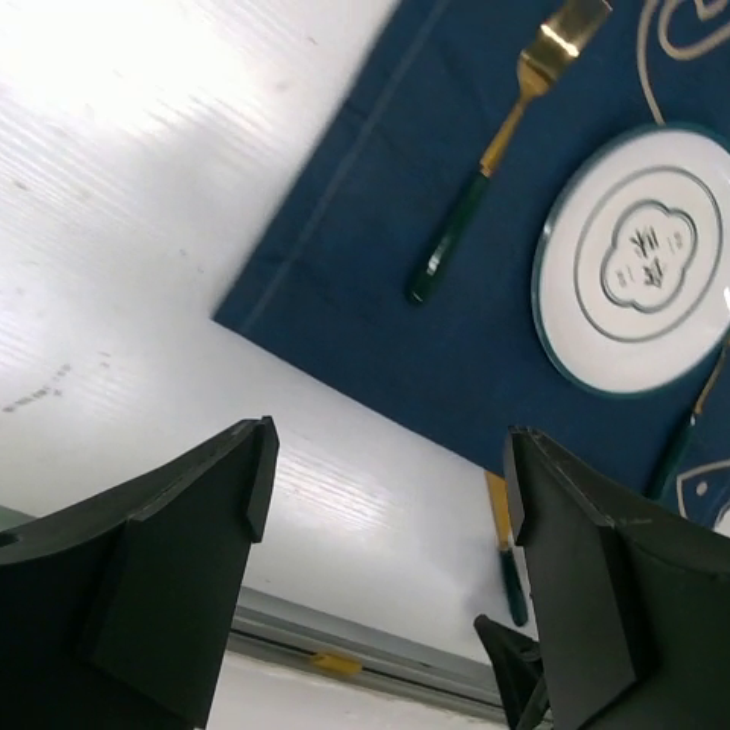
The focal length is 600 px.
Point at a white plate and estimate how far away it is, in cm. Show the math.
Location: (648, 247)
Edge pixels: (603, 391), (690, 130)
Span in the image = √((690 - 603)² + (391 - 130)²) = 275 px
Real span ≈ 17.5 cm
Depth = focal length × real span / span in the image = 600 × 17.5 / 275 = 38.2 cm
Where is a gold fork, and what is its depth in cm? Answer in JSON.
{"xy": [574, 23], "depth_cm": 32.9}
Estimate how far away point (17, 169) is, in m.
0.272
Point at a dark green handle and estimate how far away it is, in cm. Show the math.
Location: (426, 280)
Edge pixels: (412, 302), (484, 175)
Span in the image = √((484 - 412)² + (302 - 175)²) = 146 px
Real span ≈ 8.3 cm
Depth = focal length × real span / span in the image = 600 × 8.3 / 146 = 34.1 cm
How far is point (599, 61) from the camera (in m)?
0.343
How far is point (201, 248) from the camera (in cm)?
30.9
